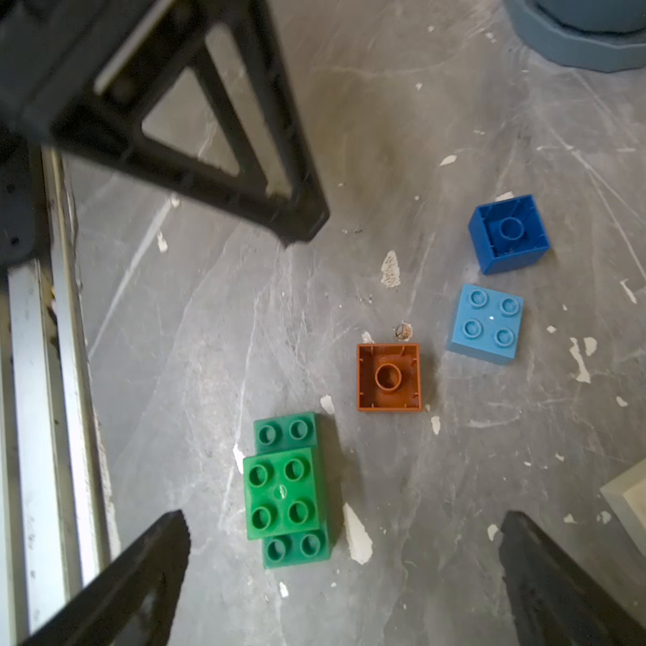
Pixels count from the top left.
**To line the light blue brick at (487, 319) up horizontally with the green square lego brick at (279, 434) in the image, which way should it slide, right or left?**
left

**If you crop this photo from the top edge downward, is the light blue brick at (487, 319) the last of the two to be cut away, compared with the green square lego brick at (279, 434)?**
no

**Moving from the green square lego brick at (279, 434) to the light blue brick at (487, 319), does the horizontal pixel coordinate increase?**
yes

